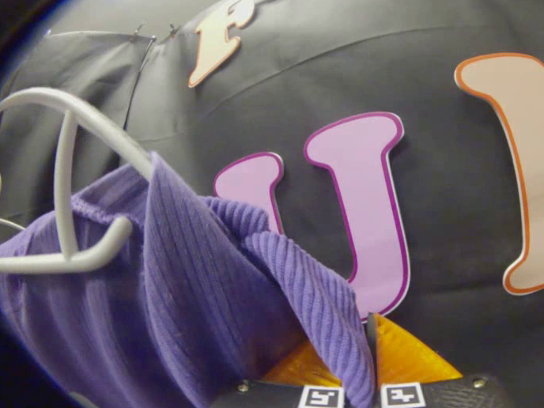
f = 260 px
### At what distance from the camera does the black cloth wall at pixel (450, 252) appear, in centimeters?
20.7 centimeters

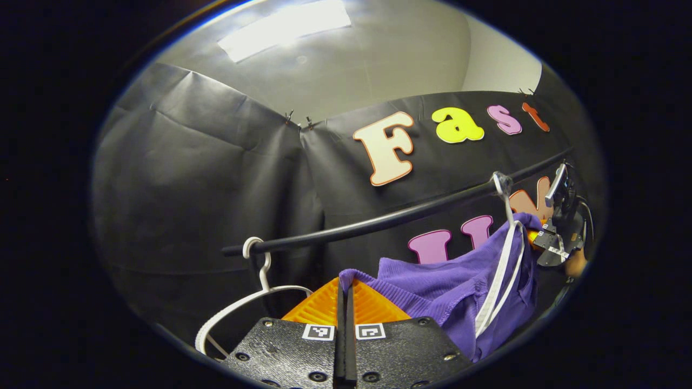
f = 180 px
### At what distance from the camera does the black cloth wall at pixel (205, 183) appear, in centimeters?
27.2 centimeters

